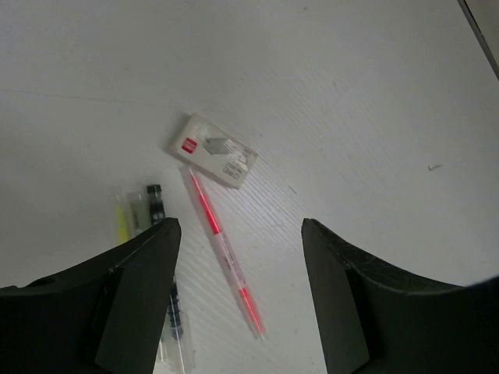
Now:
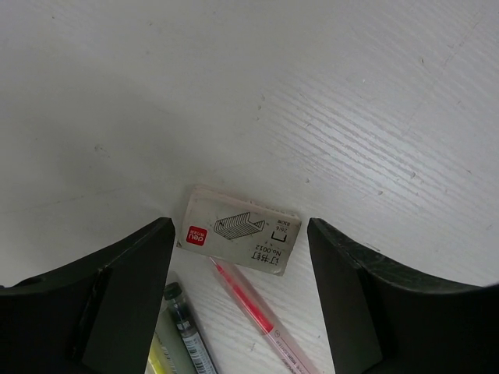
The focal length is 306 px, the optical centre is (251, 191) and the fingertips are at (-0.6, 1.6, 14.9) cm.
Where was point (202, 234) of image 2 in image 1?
[193, 145]
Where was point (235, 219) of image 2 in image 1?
[218, 141]
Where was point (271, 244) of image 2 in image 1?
[237, 164]
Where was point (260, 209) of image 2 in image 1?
[234, 138]
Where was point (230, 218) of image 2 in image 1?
[215, 139]
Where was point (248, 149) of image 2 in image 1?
[230, 101]
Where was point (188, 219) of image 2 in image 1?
[186, 132]
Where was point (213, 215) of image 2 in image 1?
[204, 134]
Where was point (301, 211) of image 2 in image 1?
[256, 150]
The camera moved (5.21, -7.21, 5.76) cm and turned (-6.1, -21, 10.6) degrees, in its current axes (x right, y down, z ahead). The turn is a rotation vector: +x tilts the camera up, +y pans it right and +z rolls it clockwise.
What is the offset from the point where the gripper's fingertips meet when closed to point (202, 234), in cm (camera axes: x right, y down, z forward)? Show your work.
Match in image 1: (193, 145)
Lens distortion: small
Corrected for the turn = (193, 145) rotated by (6.1, 21, -10.6) degrees = (295, 112)
Shift in y = 112 - 234 = -122 px
Pixels from centre = 112 - 191 = -79 px
Depth = (focal length * move down - pixels from centre * move ahead) / shift = (306 * (-7.21) - (-79) * 5.76) / (-122) = (-2206.26 - (-455.04)) / (-122) = -1751.22 / (-122) = 14.4 cm
Right of the camera = (x - centre x) * depth / focal length = (202 - 251) * 14.4 / 306 = -2.3 cm
Down from the camera = (y - centre y) * depth / focal length = (234 - 191) * 14.4 / 306 = 2.0 cm
Offset = (right, down, depth) - fingertips = (-2.3, 2.0, 14.4) - (-0.6, 1.6, 14.9) = (-1.7, 0.4, -0.5) cm
Would the fingertips close on that exact spot? yes
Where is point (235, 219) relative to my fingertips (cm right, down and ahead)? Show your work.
Match in image 1: (218, 141)
Lens distortion: small
Corrected for the turn = (218, 141) rotated by (6.1, 21, -10.6) degrees = (320, 102)
Shift in y = 102 - 219 = -117 px
Pixels from centre = 102 - 191 = -89 px
Depth = (focal length * move down - pixels from centre * move ahead) / shift = (306 * (-7.21) - (-89) * 5.76) / (-117) = (-2206.26 - (-512.64)) / (-117) = -1693.62 / (-117) = 14.5 cm
Right of the camera = (x - centre x) * depth / focal length = (235 - 251) * 14.5 / 306 = -0.8 cm
Down from the camera = (y - centre y) * depth / focal length = (219 - 191) * 14.5 / 306 = 1.3 cm
Offset = (right, down, depth) - fingertips = (-0.8, 1.3, 14.5) - (-0.6, 1.6, 14.9) = (-0.2, -0.3, -0.4) cm
Would the fingertips close on that exact spot? yes
